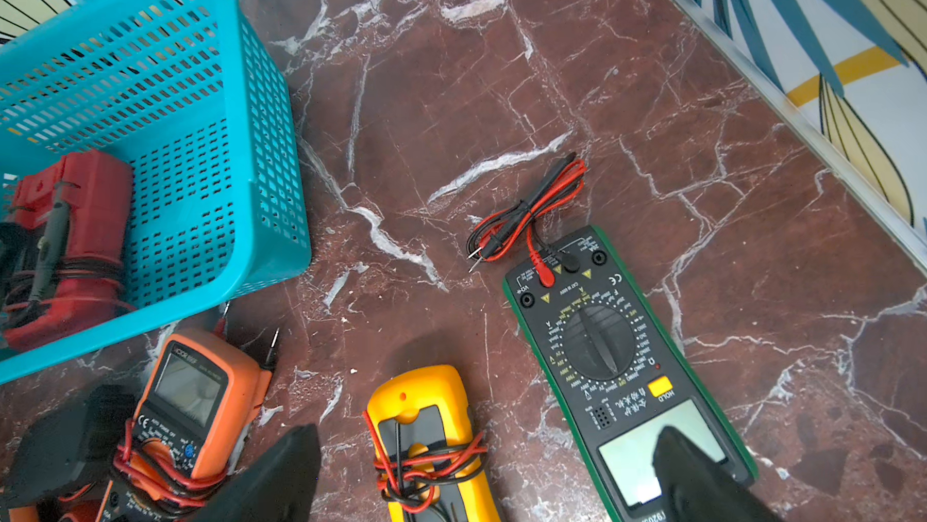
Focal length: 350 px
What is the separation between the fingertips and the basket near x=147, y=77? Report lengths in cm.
About 44.0 cm.
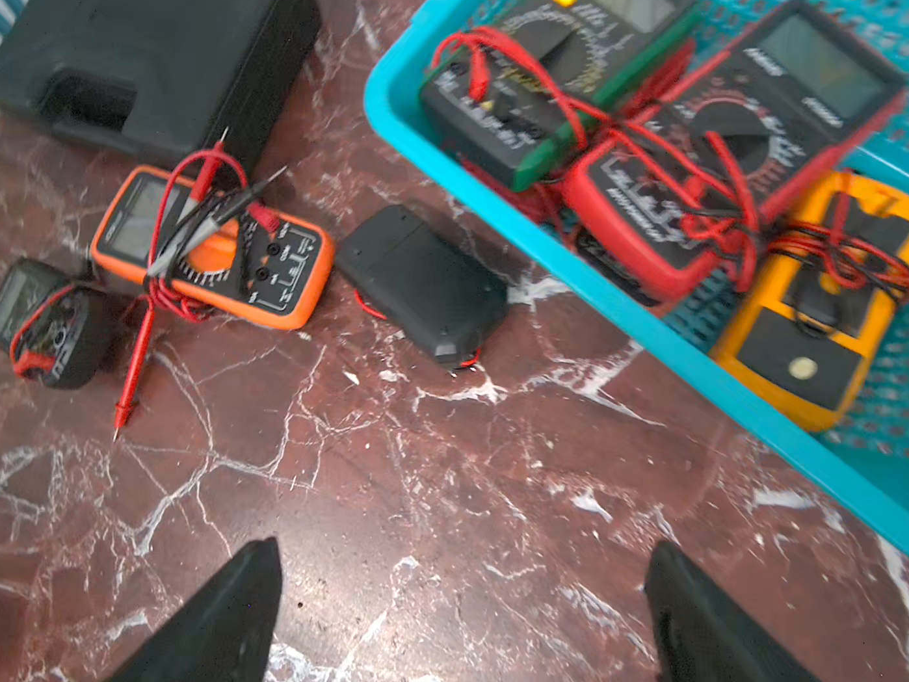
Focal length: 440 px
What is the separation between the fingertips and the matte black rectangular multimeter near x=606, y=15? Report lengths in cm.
About 27.9 cm.
